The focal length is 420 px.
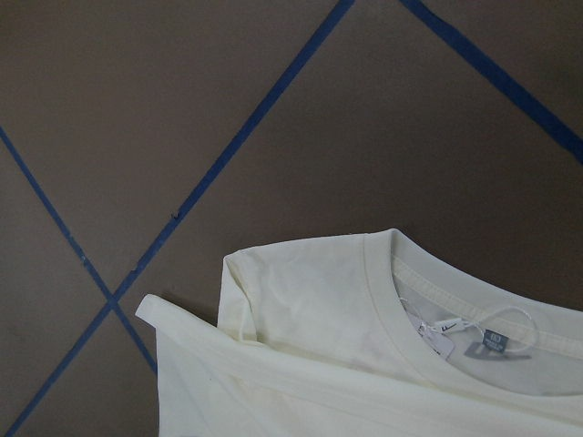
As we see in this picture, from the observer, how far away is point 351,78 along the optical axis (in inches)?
12.16

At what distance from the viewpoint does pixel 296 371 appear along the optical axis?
1.132ft

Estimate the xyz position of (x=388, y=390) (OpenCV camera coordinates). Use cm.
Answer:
(7.1, 12.7, 31.0)

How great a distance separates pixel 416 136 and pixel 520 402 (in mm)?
189

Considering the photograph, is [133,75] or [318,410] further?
[133,75]

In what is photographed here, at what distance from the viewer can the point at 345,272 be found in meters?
0.317

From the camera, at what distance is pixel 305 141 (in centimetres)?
32.9

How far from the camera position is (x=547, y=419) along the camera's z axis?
265mm

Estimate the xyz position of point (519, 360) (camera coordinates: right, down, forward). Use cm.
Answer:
(14.7, 9.2, 27.1)

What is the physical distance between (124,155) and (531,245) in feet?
1.189

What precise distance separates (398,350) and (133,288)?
10.60 inches

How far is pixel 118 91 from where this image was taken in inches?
16.49

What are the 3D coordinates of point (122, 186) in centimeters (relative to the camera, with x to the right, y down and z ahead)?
(-17.1, -3.1, 42.3)

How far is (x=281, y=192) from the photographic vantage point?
0.342 meters

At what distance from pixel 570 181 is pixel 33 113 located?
53.2cm

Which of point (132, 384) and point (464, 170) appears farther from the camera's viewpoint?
point (132, 384)

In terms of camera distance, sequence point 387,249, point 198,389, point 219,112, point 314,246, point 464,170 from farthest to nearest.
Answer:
point 198,389, point 219,112, point 314,246, point 387,249, point 464,170

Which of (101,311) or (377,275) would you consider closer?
(377,275)

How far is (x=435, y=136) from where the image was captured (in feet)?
0.934

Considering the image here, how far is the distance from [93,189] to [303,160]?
0.248 meters

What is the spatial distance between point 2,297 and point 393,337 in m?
0.509

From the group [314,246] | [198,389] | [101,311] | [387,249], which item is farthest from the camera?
[101,311]

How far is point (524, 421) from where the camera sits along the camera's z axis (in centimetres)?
27.1
